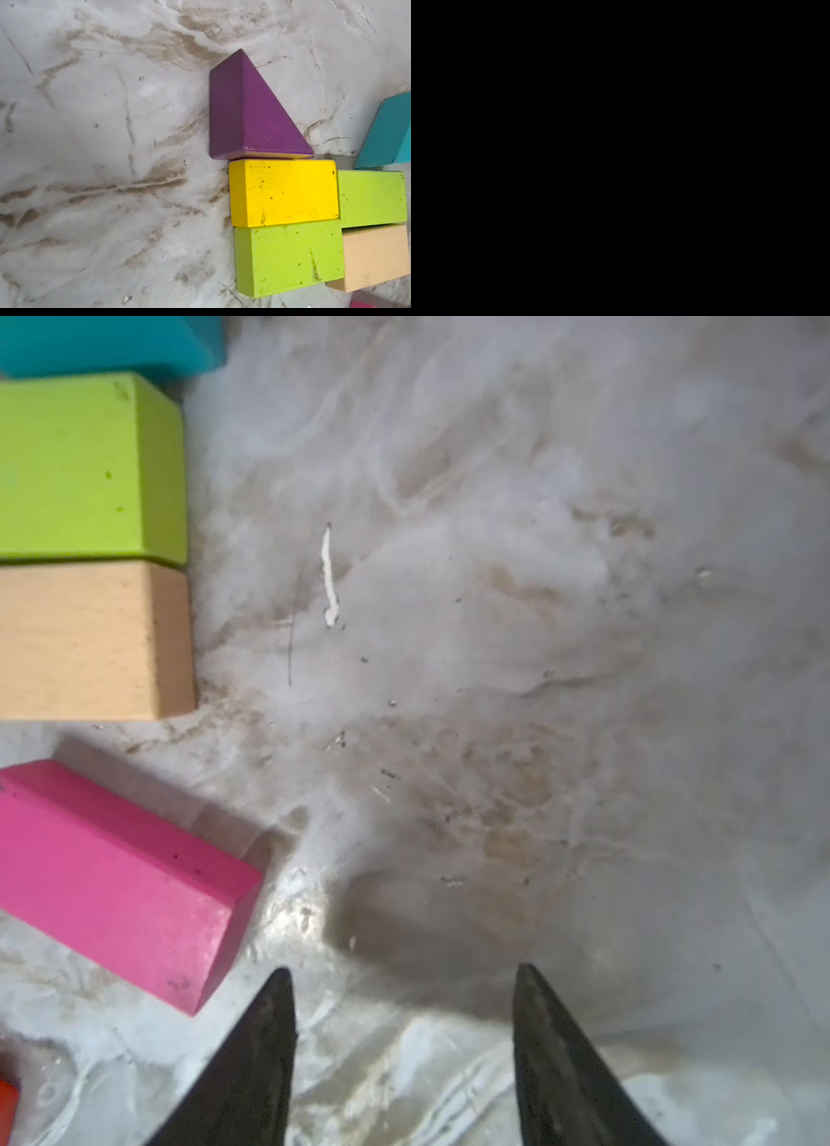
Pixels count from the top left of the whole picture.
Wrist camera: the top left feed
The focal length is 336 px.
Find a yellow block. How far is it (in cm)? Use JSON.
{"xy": [283, 190], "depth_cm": 16.4}
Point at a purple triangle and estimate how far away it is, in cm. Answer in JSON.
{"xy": [247, 117], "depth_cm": 14.0}
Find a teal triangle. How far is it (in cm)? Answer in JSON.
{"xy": [399, 131], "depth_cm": 19.9}
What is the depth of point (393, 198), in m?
0.20
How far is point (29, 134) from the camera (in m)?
0.13
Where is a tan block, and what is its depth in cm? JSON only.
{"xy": [375, 256], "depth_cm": 19.3}
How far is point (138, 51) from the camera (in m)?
0.15
